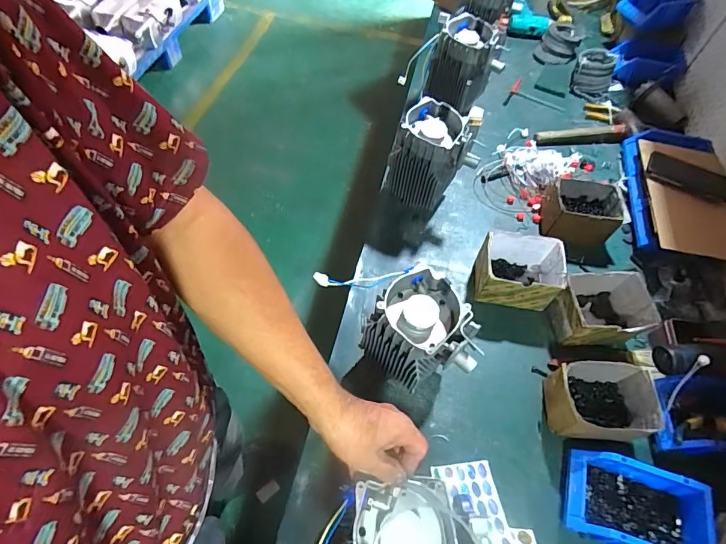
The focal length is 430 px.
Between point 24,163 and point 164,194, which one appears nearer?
point 24,163

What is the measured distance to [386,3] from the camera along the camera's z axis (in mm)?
2466

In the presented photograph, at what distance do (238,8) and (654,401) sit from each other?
8.418 feet

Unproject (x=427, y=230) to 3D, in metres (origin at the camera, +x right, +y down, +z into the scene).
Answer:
(0.140, -0.089, 0.936)

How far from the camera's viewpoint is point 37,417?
0.645 feet

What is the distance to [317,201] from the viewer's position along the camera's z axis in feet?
6.154

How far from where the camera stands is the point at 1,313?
0.567 ft

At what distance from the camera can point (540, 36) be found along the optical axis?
4.392 feet

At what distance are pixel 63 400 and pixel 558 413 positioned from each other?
2.248 feet

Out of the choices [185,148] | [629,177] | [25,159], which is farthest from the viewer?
[629,177]

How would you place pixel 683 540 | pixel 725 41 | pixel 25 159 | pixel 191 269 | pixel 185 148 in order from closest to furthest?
pixel 25 159, pixel 185 148, pixel 191 269, pixel 683 540, pixel 725 41

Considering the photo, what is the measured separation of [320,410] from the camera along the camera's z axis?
42.6cm

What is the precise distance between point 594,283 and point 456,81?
588mm

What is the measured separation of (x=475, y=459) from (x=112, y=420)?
60.3 centimetres

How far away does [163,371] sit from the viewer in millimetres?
293

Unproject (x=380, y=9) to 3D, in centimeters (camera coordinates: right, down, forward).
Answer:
(9.5, -145.7, 239.0)

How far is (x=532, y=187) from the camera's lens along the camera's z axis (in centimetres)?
100.4

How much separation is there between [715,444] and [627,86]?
102.9 cm

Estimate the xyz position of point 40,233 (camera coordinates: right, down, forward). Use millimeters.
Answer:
(-145, -17, 193)

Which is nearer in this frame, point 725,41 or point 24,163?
point 24,163

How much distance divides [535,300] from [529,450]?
264mm

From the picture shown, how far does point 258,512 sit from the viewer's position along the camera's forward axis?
124.8 centimetres

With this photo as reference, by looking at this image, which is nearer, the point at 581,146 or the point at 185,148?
the point at 185,148
